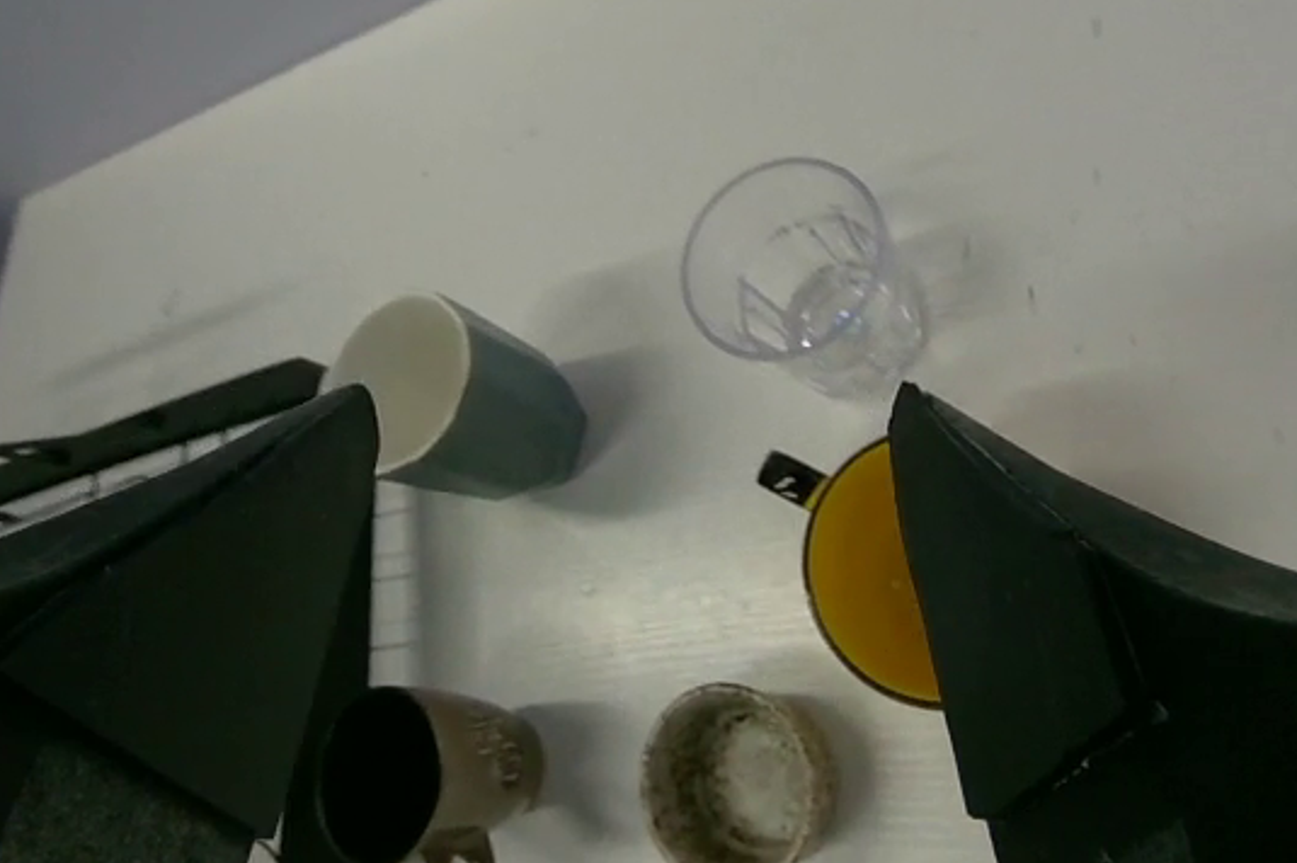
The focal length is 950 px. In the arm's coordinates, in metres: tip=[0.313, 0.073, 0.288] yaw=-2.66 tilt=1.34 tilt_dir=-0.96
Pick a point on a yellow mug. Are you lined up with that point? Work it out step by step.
Yellow mug: at (861, 590)
Spot straight below the gripper: (1007, 603)
Offset right in the picture ≈ -0.031 m
Offset up in the picture ≈ -0.002 m
Picture right, in the arm's axes = (cos(yaw), sin(yaw)) = (cos(-2.66), sin(-2.66)) = (-0.886, -0.463)
Picture up, in the arm's axes = (-sin(yaw), cos(yaw)) = (0.463, -0.886)
Move = offset right · picture right + offset up · picture up = -0.031 · (-0.886, -0.463) + (-0.002) · (0.463, -0.886) = (0.027, 0.016) m
New position = tip + move = (0.313, 0.073) + (0.027, 0.016) = (0.340, 0.089) m
Length of the move = √(0.027² + 0.016²) = 0.031 m
Lined up (within 0.02 m)? 0.031 ≥ 0.02, so no
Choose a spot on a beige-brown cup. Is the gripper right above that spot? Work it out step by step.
Beige-brown cup: at (391, 764)
Spot straight below the gripper: (1007, 603)
Offset right in the picture ≈ -0.252 m
Offset up in the picture ≈ -0.060 m
Picture right, in the arm's axes = (cos(yaw), sin(yaw)) = (cos(-2.66), sin(-2.66)) = (-0.886, -0.463)
Picture up, in the arm's axes = (-sin(yaw), cos(yaw)) = (0.463, -0.886)
Move = offset right · picture right + offset up · picture up = -0.252 · (-0.886, -0.463) + (-0.060) · (0.463, -0.886) = (0.195, 0.170) m
New position = tip + move = (0.313, 0.073) + (0.195, 0.170) = (0.508, 0.243) m
Length of the move = √(0.195² + 0.170²) = 0.259 m
Lined up (within 0.02 m)? 0.259 ≥ 0.02, so no
